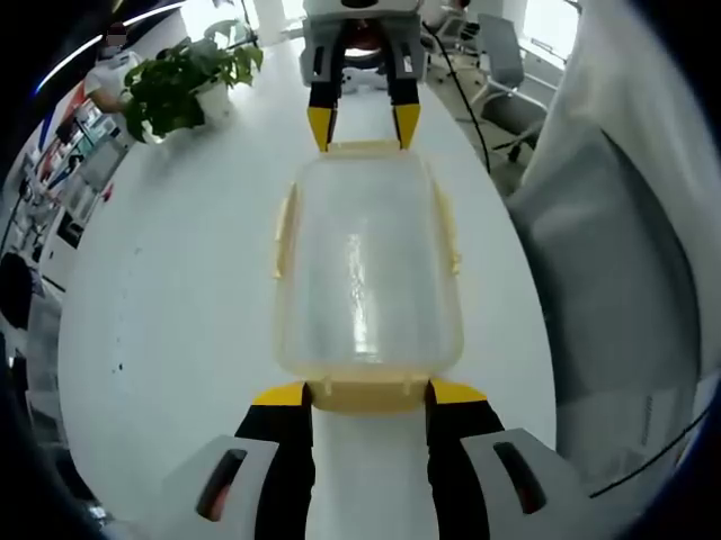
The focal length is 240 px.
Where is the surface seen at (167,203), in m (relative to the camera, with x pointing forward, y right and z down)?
(0.318, -0.374, -0.128)

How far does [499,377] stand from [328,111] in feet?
0.930

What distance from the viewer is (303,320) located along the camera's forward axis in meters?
0.180

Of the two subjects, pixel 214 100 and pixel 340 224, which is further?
pixel 214 100

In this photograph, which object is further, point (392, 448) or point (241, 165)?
point (241, 165)

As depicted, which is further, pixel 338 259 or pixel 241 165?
pixel 241 165

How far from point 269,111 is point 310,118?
375mm

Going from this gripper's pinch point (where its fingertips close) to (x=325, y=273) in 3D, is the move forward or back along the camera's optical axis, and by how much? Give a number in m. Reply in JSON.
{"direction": "forward", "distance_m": 0.069}

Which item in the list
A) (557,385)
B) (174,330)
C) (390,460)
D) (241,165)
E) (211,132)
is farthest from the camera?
(211,132)

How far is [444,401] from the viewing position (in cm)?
8.3

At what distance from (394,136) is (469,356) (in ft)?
1.077

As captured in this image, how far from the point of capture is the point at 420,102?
0.393 m

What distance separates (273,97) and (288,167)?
13.24 inches

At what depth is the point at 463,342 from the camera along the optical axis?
0.203 metres

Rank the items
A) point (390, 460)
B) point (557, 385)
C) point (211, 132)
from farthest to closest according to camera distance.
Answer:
point (211, 132) > point (557, 385) > point (390, 460)

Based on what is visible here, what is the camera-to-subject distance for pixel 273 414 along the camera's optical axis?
7.3cm

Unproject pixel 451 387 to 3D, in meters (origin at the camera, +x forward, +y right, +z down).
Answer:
(0.092, 0.037, 0.051)

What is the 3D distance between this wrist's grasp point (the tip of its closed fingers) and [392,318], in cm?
6.1

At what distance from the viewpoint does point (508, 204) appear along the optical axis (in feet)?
0.895

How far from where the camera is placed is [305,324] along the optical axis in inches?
7.04

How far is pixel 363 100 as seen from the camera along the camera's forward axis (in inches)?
15.79

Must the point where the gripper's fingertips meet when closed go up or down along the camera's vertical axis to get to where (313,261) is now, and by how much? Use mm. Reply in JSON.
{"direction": "up", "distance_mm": 58}

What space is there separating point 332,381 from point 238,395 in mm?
159

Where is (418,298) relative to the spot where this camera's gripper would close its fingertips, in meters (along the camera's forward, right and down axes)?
(0.062, 0.044, -0.029)

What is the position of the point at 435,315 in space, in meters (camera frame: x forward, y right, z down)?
(0.183, 0.055, 0.035)

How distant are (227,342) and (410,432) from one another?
0.203 m

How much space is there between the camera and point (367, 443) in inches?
6.77
